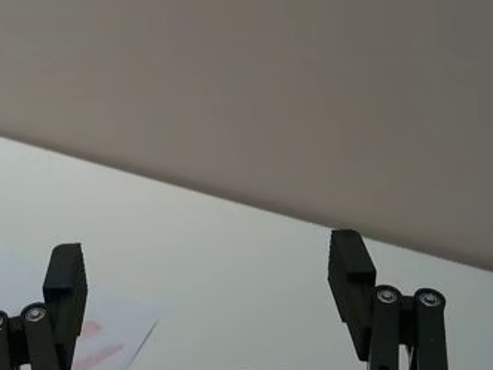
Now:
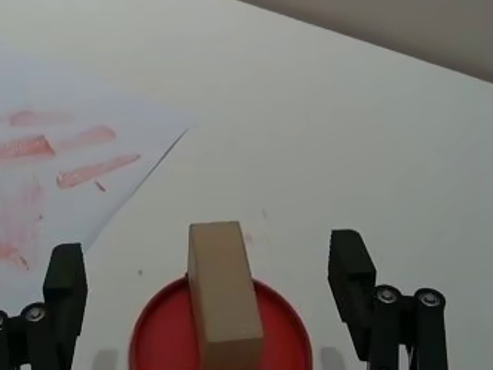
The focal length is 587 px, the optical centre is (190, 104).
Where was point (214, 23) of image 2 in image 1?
[177, 214]
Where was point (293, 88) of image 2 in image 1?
[247, 270]
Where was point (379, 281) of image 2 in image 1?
out of view
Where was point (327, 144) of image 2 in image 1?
[279, 320]
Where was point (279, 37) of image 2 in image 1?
[233, 224]
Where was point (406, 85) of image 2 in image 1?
hidden
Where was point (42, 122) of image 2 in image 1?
hidden
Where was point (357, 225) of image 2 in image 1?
out of view
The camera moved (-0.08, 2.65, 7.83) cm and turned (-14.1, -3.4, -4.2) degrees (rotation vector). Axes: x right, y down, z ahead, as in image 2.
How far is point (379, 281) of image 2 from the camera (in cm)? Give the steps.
In image 1: out of view, so can't triangulate
Depth by eye ≈ 24.9 cm
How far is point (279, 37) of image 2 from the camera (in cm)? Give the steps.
In image 1: (233, 224)
Lens distortion: small
With the camera's turn undone = (233, 224) rotated by (14.1, 3.4, 4.2) degrees = (264, 82)
Disparity in y = 82 - 37 = 45 px
Pixels from centre = 82 - 104 = -22 px
Depth = (focal length × move down - pixels from centre × move ahead) / disparity = (587 × 2.65 - (-22) × 7.83) / 45 = (1555.55 - (-172.26)) / 45 = 1727.81 / 45 = 38.4 cm
